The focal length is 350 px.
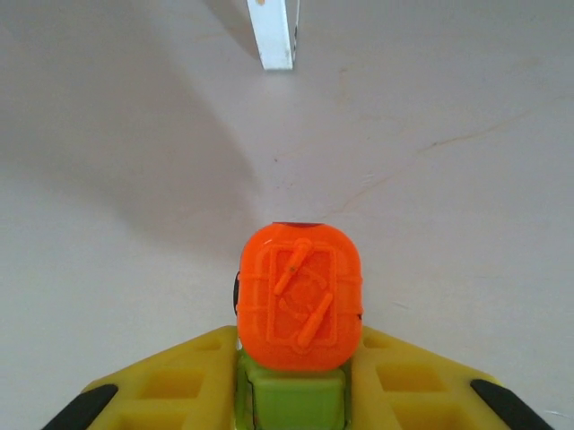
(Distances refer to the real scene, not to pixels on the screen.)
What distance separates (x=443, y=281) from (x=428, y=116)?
6.0cm

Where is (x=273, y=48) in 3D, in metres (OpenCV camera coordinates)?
(-0.005, -0.059, 0.125)

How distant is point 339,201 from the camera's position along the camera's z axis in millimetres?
123

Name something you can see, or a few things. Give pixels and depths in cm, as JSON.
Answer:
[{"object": "white shelf leg", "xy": [273, 36], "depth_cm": 11.9}]

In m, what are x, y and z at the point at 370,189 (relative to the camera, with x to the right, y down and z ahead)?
(0.029, -0.009, 0.123)

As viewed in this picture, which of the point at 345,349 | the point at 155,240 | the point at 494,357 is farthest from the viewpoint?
the point at 155,240

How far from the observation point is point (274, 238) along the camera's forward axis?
2.80 inches

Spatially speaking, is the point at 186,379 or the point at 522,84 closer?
the point at 186,379

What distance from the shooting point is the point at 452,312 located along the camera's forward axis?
11.0 cm

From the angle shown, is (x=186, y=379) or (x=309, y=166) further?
(x=309, y=166)

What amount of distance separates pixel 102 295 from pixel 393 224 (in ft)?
0.34

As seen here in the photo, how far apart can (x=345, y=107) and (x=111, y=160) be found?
92mm

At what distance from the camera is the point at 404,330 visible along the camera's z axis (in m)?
0.11

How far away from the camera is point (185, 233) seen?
4.92 inches

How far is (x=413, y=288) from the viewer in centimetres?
11.3

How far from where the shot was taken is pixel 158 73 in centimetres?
14.6

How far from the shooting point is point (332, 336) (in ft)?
0.22

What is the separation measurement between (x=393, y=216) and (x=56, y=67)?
15.4 cm
